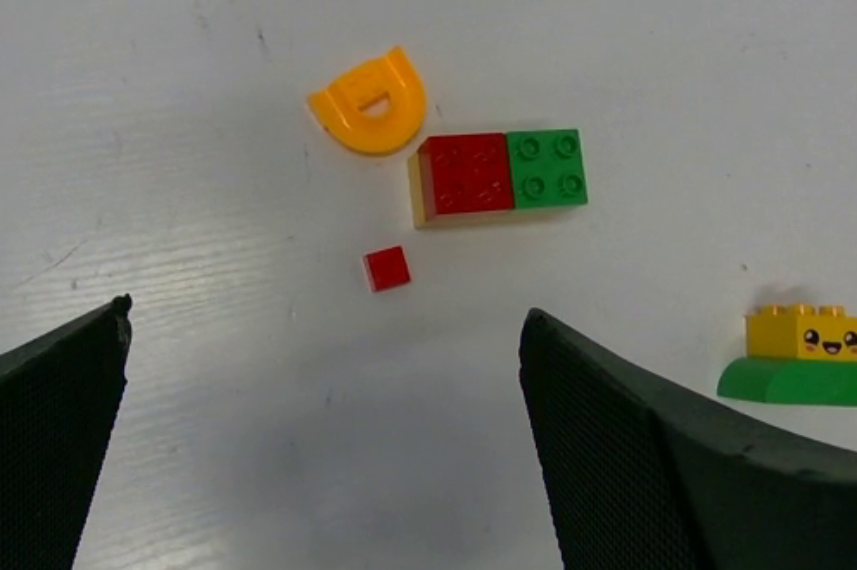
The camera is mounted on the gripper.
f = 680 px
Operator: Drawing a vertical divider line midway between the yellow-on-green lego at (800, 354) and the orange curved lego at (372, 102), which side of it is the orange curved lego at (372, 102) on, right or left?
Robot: left
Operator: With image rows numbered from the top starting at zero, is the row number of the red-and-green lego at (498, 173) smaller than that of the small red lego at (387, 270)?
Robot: yes
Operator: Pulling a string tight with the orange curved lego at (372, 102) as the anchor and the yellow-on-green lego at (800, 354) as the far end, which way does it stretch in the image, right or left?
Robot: right
